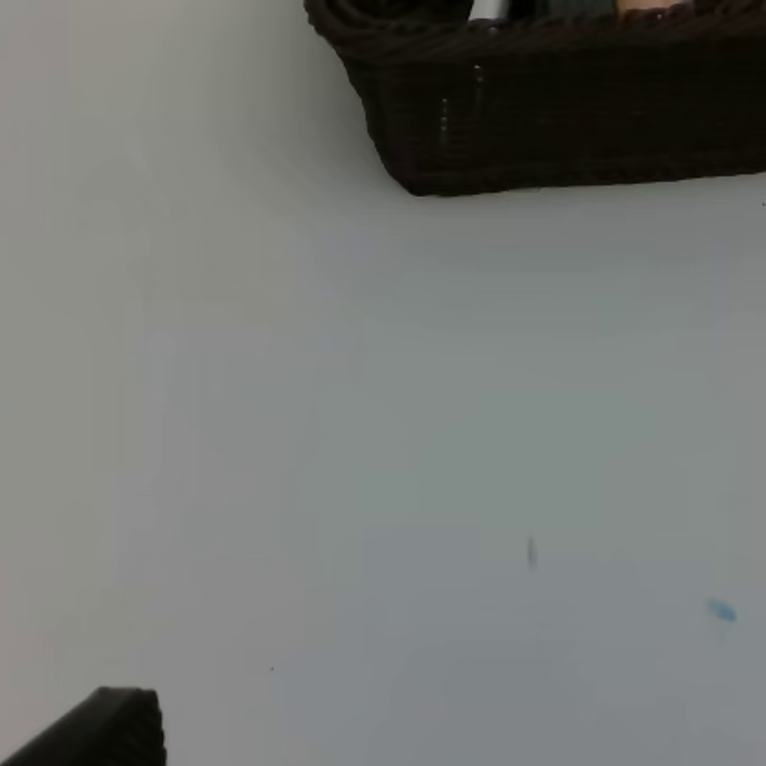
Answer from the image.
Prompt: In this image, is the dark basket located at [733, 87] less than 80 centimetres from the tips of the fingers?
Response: yes

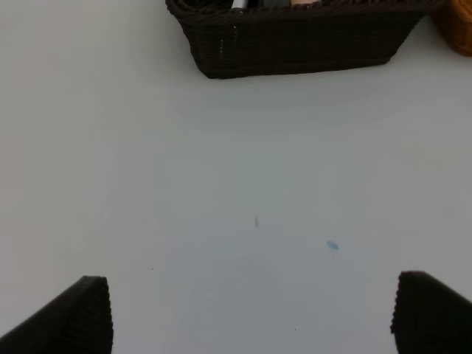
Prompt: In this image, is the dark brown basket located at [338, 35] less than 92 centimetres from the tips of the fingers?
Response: yes

